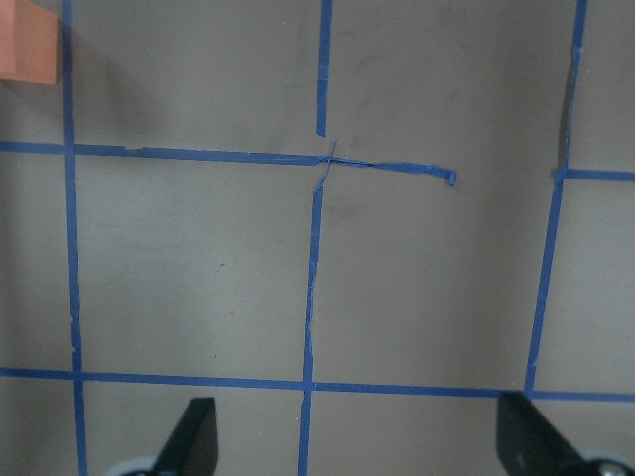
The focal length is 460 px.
How distant is point (62, 423) from point (612, 101)? In inches, please. No need to be exact.
26 inches
what depth is point (62, 423) at
In inches, please. No need to be exact.
20 inches
How far from the camera would you say point (612, 101) is? In inches, please. No need to be exact.
17 inches
What's the depth to point (303, 125)? In inches, please. No need to be exact.
17 inches
Please report the distance between the lens and point (32, 433). In inches, please. No need to be exact.
20 inches
From this vantage point, how far off is point (43, 141)? In inches, please. No need to be exact.
18 inches
